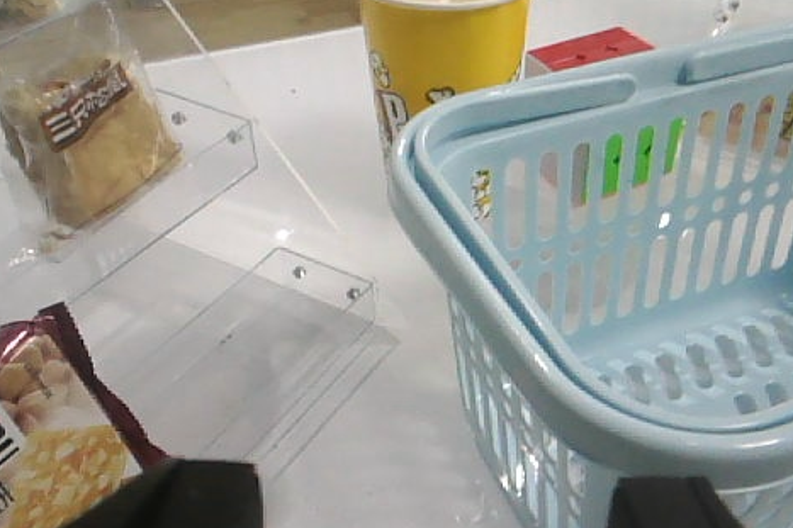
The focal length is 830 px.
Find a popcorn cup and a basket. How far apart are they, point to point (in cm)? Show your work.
Popcorn cup: at (445, 22), depth: about 49.5 cm
Basket: at (705, 252), depth: about 51.2 cm
Difference across the image: about 20.8 cm
Depth difference = 51.2 - 49.5 = 1.7 cm
Total distance = sqrt(difference across the image^2 + depth difference^2) = sqrt(20.8^2 + 1.7^2) = 20.9 cm
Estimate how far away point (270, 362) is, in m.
0.527
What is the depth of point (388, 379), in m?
0.515
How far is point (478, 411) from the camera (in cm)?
44.0
